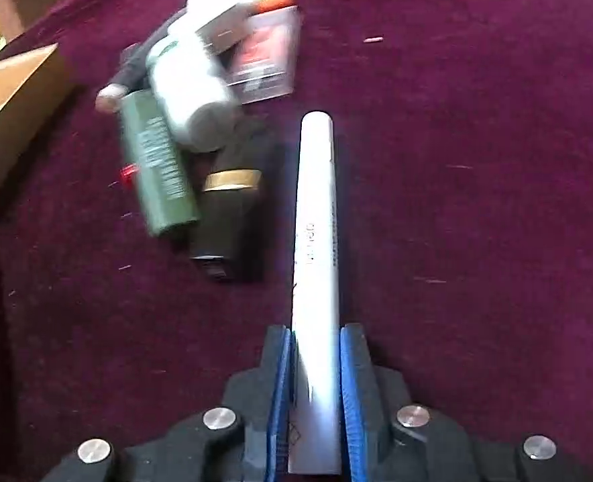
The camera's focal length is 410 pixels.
Identify whichever of the maroon counter at x=486, y=180 and the surface at x=426, y=448 lies farther from the camera. Answer in a sentence. When the maroon counter at x=486, y=180 and the surface at x=426, y=448 are compared by camera distance, the farther is the maroon counter at x=486, y=180.
Estimate the distance that separates the white marker at x=314, y=247 and the surface at x=225, y=92. Roughly is fine. Answer in a sentence. The straight-line distance between the white marker at x=314, y=247 and the surface at x=225, y=92 is 4 inches.
If I'm looking through this camera, how far away is the surface at x=54, y=374? Roughly is fine. Answer in a sentence. Looking through the camera, the surface at x=54, y=374 is about 5 inches away.
Find the distance between the white marker at x=314, y=247 and the camera. Roughly is fine. Answer in a sentence. The depth at the white marker at x=314, y=247 is 5 inches.
How far back from the lens is the black lipstick tube at x=227, y=213? Roughly is fine. Answer in a sentence. The camera is separated from the black lipstick tube at x=227, y=213 by 6 inches.
What's the depth to the surface at x=510, y=76? Roughly is fine. Answer in a sentence. From the lens, the surface at x=510, y=76 is about 7 inches away.
Of the two, the surface at x=225, y=92 and the surface at x=188, y=315, which one is farther back? Answer in a sentence. Of the surface at x=225, y=92 and the surface at x=188, y=315, the more remote from the camera is the surface at x=225, y=92.
Camera distance of the surface at x=242, y=408? Roughly is fine. Answer in a sentence. The z-distance from the camera to the surface at x=242, y=408 is 3 inches.
